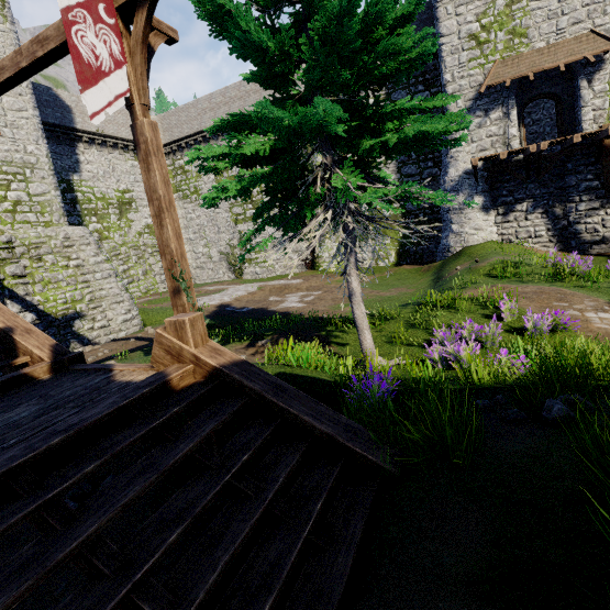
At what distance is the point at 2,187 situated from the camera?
14.8 m

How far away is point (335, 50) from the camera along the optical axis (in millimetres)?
5512

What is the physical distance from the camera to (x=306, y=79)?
6.43 m

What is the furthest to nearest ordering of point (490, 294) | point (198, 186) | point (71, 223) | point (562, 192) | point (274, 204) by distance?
point (198, 186) > point (71, 223) > point (562, 192) > point (490, 294) > point (274, 204)

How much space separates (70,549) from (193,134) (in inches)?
1327

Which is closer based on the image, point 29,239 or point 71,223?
point 29,239

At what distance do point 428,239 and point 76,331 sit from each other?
859 inches

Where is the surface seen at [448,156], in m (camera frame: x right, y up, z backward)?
(8.69, 8.96, -20.53)

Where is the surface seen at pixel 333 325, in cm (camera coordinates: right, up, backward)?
(88, -61, -1070)

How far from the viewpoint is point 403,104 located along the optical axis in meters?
6.03

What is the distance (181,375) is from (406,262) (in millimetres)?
24000

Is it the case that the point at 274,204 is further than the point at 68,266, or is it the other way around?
the point at 68,266

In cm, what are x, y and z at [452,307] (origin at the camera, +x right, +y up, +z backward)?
(429, -4, -1012)

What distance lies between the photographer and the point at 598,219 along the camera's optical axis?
17808mm

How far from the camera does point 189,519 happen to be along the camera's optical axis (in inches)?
104

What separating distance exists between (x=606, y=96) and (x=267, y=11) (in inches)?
760

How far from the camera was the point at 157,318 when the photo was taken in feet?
65.8

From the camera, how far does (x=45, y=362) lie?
5.48m

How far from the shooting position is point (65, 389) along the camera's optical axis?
14.6 ft

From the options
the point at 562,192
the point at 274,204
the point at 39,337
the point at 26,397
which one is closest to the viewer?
the point at 26,397

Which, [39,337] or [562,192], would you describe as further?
[562,192]

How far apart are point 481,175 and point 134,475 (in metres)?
22.7

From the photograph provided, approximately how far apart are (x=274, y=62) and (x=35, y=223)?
48.5 ft
